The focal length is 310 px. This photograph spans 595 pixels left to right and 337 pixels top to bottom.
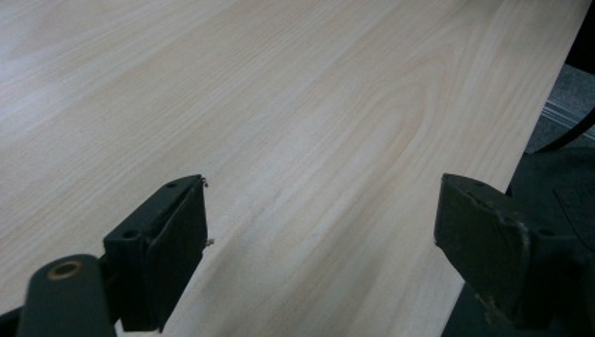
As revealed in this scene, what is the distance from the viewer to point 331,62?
0.573 feet

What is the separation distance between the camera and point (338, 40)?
185mm

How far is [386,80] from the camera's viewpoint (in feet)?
0.558

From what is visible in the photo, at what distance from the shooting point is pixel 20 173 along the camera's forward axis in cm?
12.9

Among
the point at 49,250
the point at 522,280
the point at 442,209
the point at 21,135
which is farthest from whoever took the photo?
the point at 21,135

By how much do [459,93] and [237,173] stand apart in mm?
130

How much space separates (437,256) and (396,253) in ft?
0.055

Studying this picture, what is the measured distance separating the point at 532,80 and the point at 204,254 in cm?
20.4

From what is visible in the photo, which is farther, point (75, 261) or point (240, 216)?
point (240, 216)

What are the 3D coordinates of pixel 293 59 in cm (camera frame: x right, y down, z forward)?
(-0.2, -6.2, 17.4)

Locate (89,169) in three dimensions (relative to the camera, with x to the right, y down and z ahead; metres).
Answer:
(-0.091, 0.000, 0.132)

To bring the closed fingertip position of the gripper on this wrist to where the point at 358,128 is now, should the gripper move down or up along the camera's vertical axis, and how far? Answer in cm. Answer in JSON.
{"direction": "up", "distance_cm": 2.8}

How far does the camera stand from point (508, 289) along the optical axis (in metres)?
0.064

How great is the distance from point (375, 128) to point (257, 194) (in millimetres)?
68

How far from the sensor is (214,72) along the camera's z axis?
0.542 ft

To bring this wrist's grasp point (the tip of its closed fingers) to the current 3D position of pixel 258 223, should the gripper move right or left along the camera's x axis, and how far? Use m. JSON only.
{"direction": "left", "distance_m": 0.025}

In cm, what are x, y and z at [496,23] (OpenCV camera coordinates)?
(13.4, -9.8, 20.4)

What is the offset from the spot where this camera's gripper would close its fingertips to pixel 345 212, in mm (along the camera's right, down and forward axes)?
(11, 11, 16)

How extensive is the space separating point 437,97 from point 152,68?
0.156 meters

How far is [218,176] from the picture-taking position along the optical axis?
0.440 feet

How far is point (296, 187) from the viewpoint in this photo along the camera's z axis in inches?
5.26

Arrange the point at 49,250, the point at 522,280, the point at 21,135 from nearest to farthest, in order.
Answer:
the point at 522,280 < the point at 49,250 < the point at 21,135

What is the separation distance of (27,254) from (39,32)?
13.3 centimetres

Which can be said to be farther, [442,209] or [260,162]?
[260,162]

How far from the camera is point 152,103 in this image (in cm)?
15.2

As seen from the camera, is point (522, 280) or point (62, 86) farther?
point (62, 86)

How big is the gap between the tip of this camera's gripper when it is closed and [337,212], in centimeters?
2.0
